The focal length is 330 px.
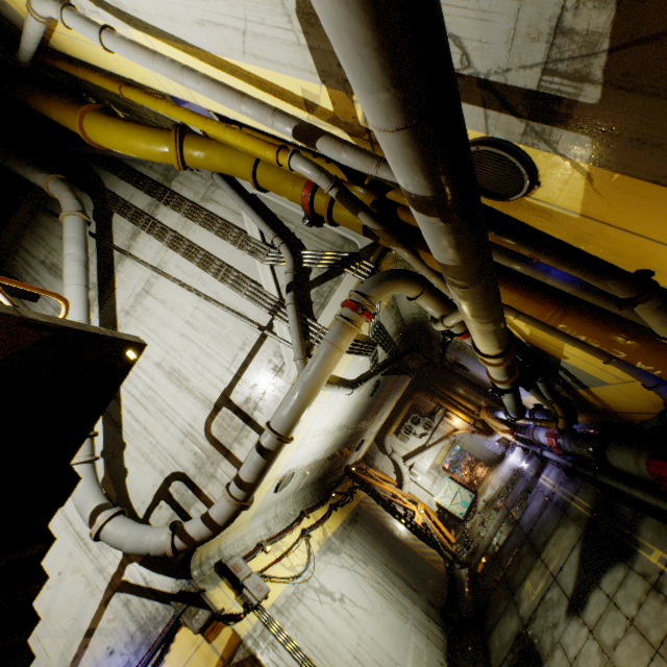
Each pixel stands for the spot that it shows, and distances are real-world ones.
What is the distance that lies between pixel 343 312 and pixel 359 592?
859 cm

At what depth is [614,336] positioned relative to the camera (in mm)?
4840

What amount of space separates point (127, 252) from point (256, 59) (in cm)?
727

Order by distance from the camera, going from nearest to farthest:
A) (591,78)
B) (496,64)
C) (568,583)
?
1. (591,78)
2. (496,64)
3. (568,583)

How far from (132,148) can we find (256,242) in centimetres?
347

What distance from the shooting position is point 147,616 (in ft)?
21.4

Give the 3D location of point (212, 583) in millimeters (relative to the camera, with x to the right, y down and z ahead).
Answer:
(-2598, 5341, 7137)

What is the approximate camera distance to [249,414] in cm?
722

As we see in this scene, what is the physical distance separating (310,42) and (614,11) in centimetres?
258

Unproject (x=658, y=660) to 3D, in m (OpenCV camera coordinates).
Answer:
(4.99, 5.02, 5.13)

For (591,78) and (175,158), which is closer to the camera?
(591,78)

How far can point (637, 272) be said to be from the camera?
11.3 feet

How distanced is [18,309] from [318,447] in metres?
9.40

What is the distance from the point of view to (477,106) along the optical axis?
2891 mm

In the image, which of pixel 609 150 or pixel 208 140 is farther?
pixel 208 140

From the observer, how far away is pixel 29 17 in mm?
5418

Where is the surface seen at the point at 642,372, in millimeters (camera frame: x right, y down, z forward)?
(4875, 617, 5262)

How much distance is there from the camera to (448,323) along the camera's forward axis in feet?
22.3

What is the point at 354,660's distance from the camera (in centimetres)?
747

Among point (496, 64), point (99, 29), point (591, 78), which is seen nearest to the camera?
point (591, 78)

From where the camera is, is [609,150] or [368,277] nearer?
[609,150]

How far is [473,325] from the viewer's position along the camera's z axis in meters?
4.38

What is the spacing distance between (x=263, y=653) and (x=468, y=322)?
23.9 ft
